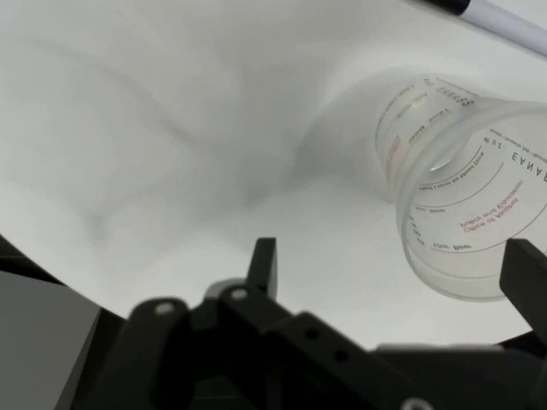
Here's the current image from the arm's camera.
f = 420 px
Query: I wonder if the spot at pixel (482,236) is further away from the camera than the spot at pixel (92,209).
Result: Nope.
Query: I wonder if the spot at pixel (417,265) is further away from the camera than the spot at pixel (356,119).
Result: Nope.
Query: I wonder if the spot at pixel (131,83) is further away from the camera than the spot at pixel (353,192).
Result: Nope.
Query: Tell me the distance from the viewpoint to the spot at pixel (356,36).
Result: 23.2 cm.
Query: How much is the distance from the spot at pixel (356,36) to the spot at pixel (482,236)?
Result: 13.4 cm.
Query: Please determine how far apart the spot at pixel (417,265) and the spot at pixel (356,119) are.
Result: 10.4 cm.
